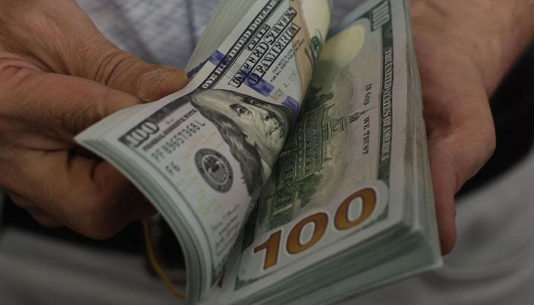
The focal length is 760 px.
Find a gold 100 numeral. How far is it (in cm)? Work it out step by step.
Position in the image: (318, 227)
Endpoints: (254, 252), (374, 198)
Apparent size = √((374 - 254)² + (252 - 198)²) = 132 px
Physical size ≈ 4.6 cm
Distance from the camera = focal length × physical size / apparent size = 760 × 4.6 / 132 = 26.5 cm
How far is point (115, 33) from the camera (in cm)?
38.8
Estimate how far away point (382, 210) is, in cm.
25.0
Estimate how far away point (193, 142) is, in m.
0.26
